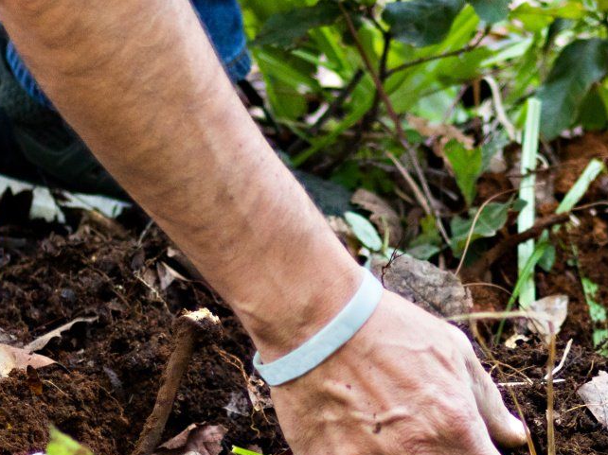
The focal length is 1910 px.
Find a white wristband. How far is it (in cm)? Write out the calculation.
Location: (324, 337)
Edges: (267, 383), (384, 288)
Apparent size = √((384 - 267)² + (383 - 288)²) = 151 px
Real size ≈ 7.1 cm
Distance from the camera = focal length · real size / apparent size = 1910 · 7.1 / 151 = 89.8 cm
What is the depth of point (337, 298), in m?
0.899
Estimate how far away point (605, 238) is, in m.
1.259
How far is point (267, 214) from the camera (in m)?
0.889
